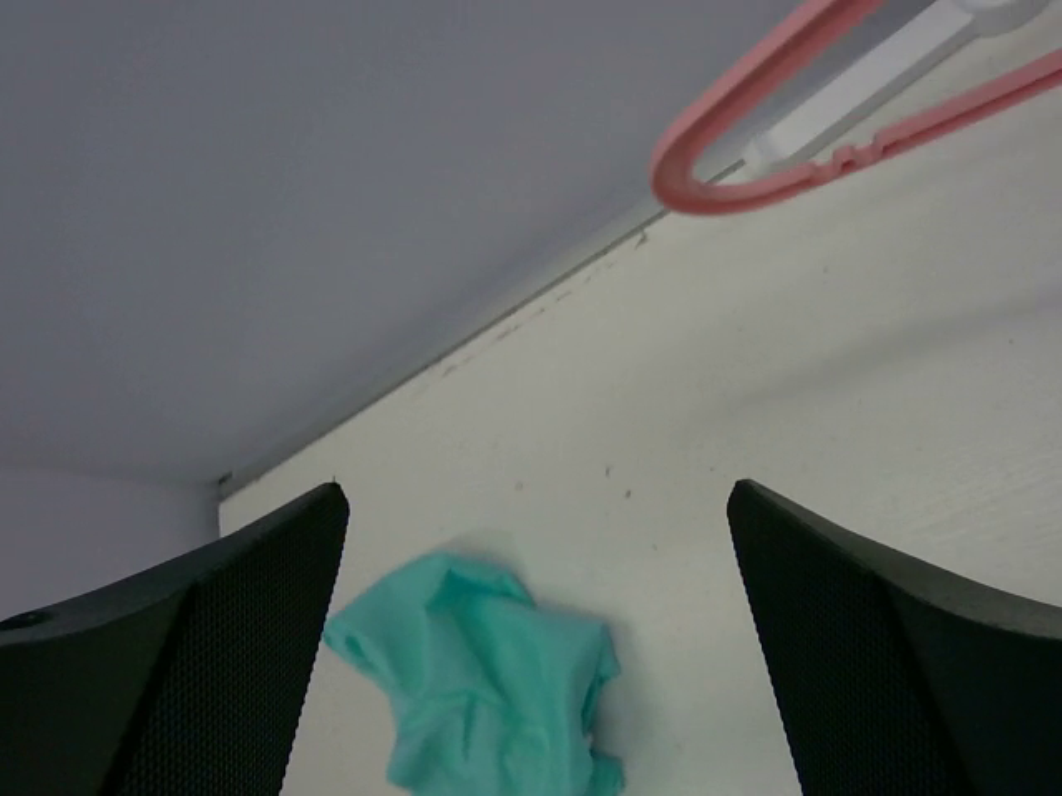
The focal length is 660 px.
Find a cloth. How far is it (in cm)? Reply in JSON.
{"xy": [492, 679], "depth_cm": 50.5}
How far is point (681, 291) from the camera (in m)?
0.533
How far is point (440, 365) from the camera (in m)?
0.676
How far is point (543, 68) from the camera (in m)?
0.439
